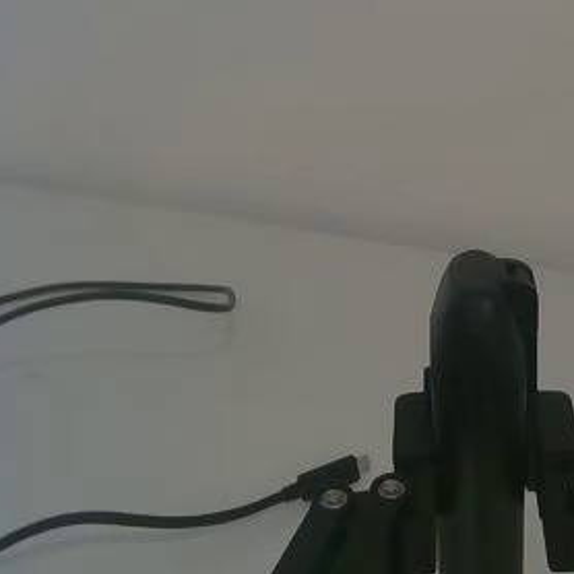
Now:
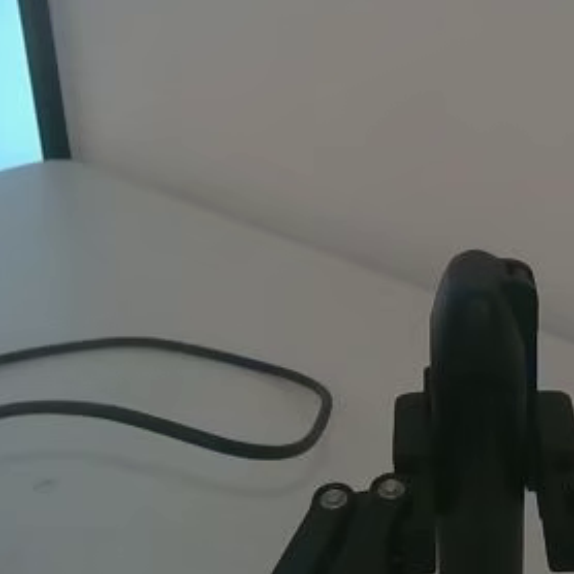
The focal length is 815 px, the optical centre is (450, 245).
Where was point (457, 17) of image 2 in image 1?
[278, 7]
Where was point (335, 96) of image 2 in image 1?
[183, 78]
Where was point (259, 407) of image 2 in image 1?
[178, 309]
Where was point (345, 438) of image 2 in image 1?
[249, 316]
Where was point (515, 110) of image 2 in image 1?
[332, 73]
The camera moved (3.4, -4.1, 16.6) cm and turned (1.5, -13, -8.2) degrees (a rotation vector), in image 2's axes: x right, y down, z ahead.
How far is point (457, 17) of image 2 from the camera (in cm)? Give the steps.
In image 1: (278, 7)
Lens distortion: small
Corrected for the turn = (278, 7) rotated by (-1.5, 13, 8.2) degrees = (498, 25)
Disparity in x = 498 − 457 = 41 px
Pixels from centre = 498 − 450 = 48 px
Depth = (focal length × move right − pixels from centre × move ahead) ÷ disparity = (815 × 3.4 − 48 × 16.6) ÷ 41 = (2771 − 796.8) ÷ 41 = 1974.2 ÷ 41 = 48.2 cm
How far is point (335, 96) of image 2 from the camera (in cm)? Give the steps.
In image 1: (183, 78)
Lens distortion: small
Corrected for the turn = (183, 78) rotated by (-1.5, 13, 8.2) degrees = (400, 85)
Disparity in x = 400 − 335 = 65 px
Pixels from centre = 400 − 450 = -50 px
Depth = (focal length × move right − pixels from centre × move ahead) ÷ disparity = (815 × 3.4 − (-50) × 16.6) ÷ 65 = (2771 − (-830)) ÷ 65 = 3601 ÷ 65 = 55.4 cm
